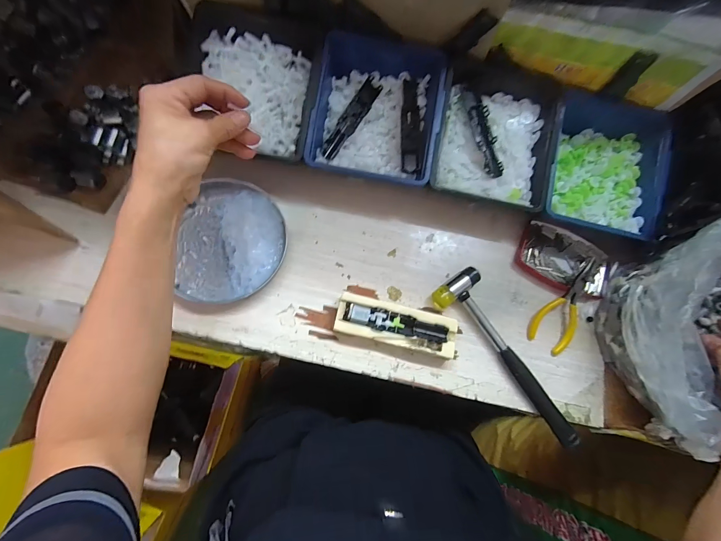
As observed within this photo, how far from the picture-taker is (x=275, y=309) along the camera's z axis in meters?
0.368

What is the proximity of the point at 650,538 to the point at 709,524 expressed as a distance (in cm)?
17.1

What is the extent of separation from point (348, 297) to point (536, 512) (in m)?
0.585

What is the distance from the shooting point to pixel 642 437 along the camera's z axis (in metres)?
0.364

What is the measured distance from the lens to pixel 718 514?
272 mm

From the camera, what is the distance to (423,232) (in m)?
0.413

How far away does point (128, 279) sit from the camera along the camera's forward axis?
233 millimetres

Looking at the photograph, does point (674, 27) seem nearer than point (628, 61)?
Yes

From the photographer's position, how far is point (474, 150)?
399 mm

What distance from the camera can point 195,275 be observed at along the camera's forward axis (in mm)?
365

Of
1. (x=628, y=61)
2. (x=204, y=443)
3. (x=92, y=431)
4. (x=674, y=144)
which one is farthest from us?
(x=204, y=443)

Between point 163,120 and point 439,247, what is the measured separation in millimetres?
313

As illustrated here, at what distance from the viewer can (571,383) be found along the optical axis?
1.277 ft

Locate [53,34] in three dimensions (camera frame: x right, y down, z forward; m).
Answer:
(-0.376, -0.289, 0.389)

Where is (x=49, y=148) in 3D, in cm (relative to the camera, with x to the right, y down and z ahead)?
(-34.2, -13.4, 35.0)

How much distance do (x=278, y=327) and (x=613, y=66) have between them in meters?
0.487

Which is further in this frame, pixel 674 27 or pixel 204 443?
pixel 204 443

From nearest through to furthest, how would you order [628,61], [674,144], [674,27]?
[674,27]
[628,61]
[674,144]

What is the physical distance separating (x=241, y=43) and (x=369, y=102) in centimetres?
16.3

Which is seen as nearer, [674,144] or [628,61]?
[628,61]

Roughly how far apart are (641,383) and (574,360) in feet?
0.216

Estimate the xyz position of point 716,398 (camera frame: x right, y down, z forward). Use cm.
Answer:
(35.3, 12.7, 31.6)

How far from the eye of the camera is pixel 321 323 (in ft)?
1.214
